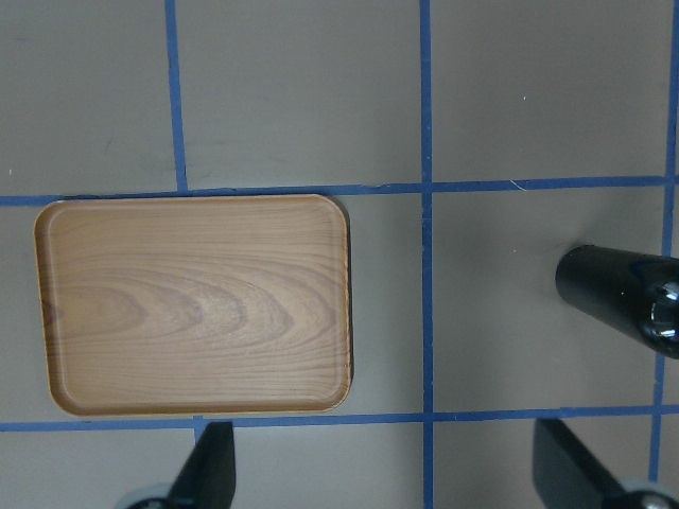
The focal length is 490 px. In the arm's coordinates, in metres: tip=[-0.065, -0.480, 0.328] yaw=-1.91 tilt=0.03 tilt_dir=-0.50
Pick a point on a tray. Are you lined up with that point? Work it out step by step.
Tray: pixel (187, 304)
Spot straight below the gripper: (355, 284)
Gap right in the picture ~ -0.172 m
Gap up in the picture ~ -0.016 m
Picture right, in the arm's axes = (cos(yaw), sin(yaw)) = (cos(-1.91), sin(-1.91)) = (-0.333, -0.943)
Picture up, in the arm's axes = (-sin(yaw), cos(yaw)) = (0.943, -0.333)
Move = gap right * picture right + gap up * picture up = -0.172 * (-0.333, -0.943) + (-0.016) * (0.943, -0.333) = (0.042, 0.168) m
New position = tip + move = (-0.065, -0.480) + (0.042, 0.168) = (-0.023, -0.312) m
Length of the move = sqrt(0.042**2 + 0.168**2) = 0.173 m
Lined up (within 0.02 m)? 0.173 >= 0.02, so no
